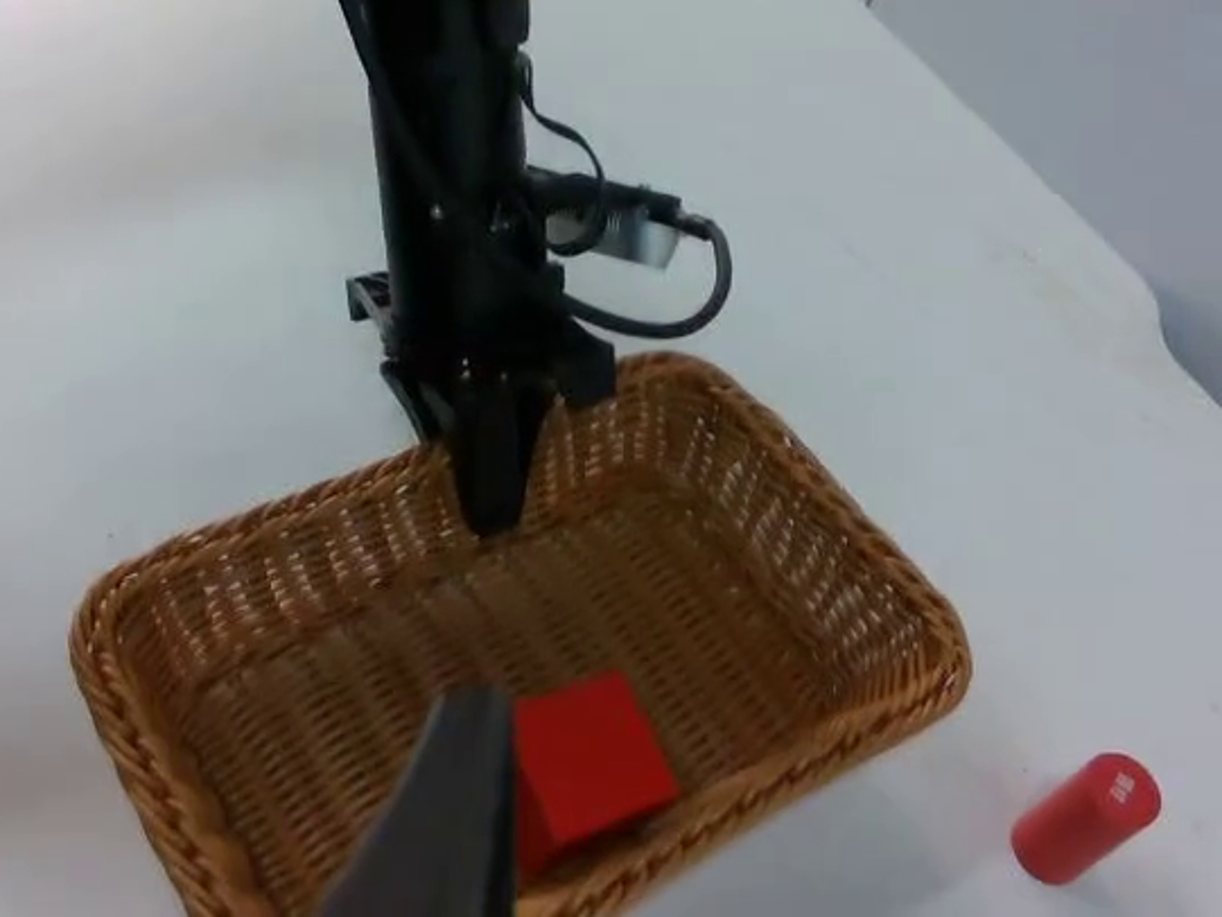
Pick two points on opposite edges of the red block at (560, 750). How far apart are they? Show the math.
Physical size ~ 5.0 cm
Edges: (535, 699), (601, 832)
Size in pixels = sqrt((601 - 535)**2 + (832 - 699)**2) = 148 px
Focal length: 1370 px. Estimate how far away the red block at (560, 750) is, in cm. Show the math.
Depth = focal length * physical size / size in pixels = 1370 * 5.0 / 148 = 46.3 cm
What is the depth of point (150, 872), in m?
0.483
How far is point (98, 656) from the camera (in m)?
0.462
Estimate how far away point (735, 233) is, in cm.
75.8
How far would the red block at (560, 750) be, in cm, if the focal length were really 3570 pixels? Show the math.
Depth = focal length * physical size / size in pixels = 3570 * 5.0 / 148 = 120.6 cm
